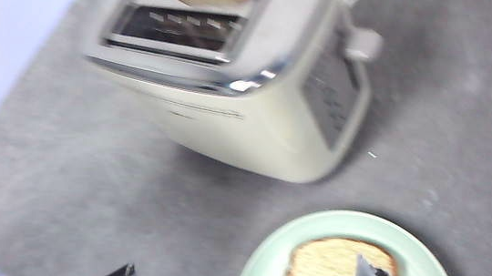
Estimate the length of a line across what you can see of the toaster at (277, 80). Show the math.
Actual size: about 25.4 cm
Edge pixels: (117, 80), (368, 80)
Apparent size = 368 - 117 = 251 px
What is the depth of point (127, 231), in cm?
54.1
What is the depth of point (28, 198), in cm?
64.9
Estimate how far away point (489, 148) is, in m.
0.401
